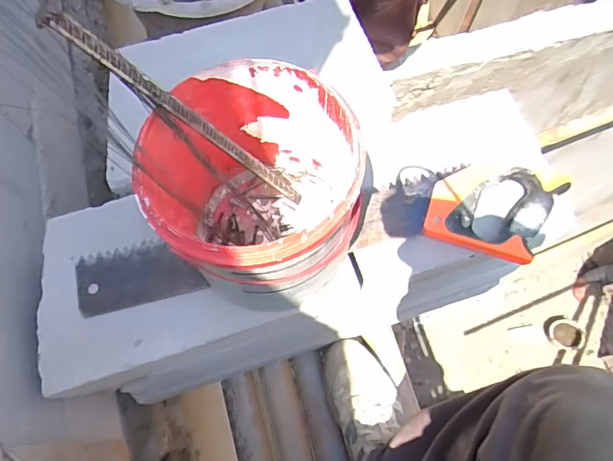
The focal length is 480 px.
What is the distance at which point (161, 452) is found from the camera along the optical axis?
31.70 inches

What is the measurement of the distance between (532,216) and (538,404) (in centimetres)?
22.5

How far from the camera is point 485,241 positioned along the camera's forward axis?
52.7 cm

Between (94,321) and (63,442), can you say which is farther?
(63,442)

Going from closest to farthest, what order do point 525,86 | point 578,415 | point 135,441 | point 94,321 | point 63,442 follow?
1. point 578,415
2. point 94,321
3. point 63,442
4. point 135,441
5. point 525,86

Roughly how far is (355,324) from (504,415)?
16.15 inches

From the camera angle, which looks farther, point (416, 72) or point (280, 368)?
point (416, 72)

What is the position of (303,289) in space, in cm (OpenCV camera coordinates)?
(-0.3, 5.8, 47.1)

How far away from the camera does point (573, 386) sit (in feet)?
1.17

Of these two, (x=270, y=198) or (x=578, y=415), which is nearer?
(x=578, y=415)

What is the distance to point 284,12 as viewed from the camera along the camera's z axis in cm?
65.9

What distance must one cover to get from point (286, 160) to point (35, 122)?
0.45 metres

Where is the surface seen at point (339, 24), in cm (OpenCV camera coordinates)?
(4.6, -28.3, 66.0)

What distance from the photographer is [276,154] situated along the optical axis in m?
0.56

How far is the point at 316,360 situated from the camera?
798mm

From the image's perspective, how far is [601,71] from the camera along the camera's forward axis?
1.25 meters

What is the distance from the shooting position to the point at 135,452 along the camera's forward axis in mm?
767

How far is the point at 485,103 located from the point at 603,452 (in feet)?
1.37

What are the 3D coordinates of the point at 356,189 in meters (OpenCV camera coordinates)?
(0.038, -0.032, 0.370)

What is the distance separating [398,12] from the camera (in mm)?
881

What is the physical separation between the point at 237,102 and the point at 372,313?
45.1 centimetres

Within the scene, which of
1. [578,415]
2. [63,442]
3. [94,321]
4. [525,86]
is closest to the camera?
[578,415]

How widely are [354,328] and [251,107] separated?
454 millimetres
